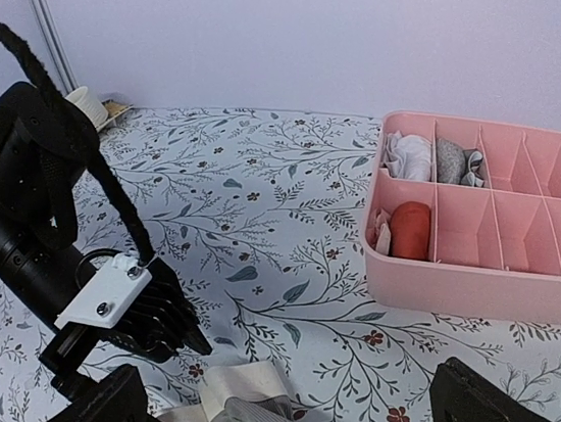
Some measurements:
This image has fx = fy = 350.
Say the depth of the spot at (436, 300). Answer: 27.1cm.
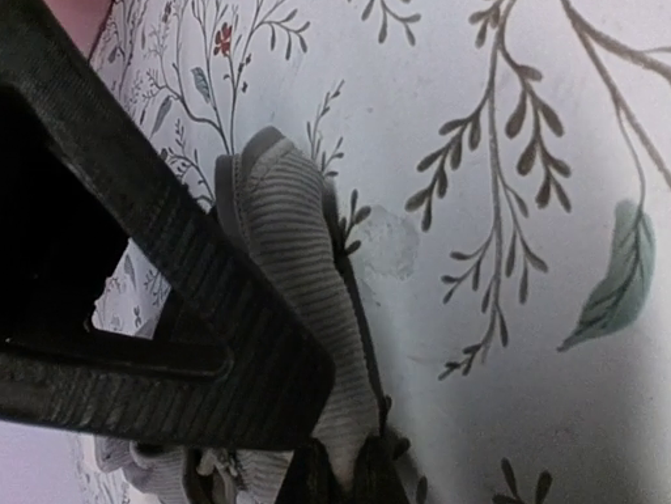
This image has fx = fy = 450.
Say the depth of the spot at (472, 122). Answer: 8.5cm.
